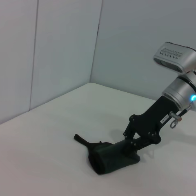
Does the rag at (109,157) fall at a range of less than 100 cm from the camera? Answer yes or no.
yes
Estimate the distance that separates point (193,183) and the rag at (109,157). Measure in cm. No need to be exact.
17
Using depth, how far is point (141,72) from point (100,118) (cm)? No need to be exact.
31
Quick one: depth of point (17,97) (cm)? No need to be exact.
59
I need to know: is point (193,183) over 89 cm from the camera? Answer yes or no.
no
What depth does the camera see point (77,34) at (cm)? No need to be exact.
78
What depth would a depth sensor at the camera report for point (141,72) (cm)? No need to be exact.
91
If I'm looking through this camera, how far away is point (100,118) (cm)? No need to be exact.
68
